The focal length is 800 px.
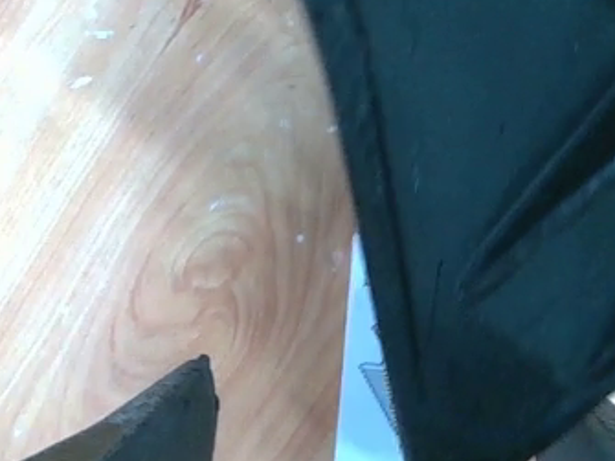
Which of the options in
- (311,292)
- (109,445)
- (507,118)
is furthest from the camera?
(311,292)

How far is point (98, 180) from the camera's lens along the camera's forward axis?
0.174 metres

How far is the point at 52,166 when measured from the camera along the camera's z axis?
175 mm

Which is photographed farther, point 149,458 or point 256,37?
point 256,37

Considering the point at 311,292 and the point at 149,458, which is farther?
the point at 311,292

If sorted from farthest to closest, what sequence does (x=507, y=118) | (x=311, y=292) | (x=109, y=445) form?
(x=311, y=292) → (x=109, y=445) → (x=507, y=118)

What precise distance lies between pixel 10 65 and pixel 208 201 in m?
0.050

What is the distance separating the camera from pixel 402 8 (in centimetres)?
7.4

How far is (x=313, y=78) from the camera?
0.561 ft

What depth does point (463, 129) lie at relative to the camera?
0.262 ft

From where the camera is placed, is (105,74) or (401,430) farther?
(105,74)

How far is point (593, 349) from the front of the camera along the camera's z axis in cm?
8.9

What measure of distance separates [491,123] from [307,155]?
93mm

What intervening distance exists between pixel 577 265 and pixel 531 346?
0.012m

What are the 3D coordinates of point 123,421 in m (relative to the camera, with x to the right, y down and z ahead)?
(-0.025, 0.027, 0.111)

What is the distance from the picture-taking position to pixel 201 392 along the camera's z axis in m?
0.135

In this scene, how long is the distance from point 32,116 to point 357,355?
8.5cm

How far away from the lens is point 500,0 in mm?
74

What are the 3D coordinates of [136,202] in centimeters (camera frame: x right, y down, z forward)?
(-3.6, -0.6, 17.3)

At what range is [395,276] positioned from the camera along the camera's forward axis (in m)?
0.086

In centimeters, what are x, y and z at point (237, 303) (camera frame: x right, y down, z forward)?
(-1.5, 1.6, 17.2)

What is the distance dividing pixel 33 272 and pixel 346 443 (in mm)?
76
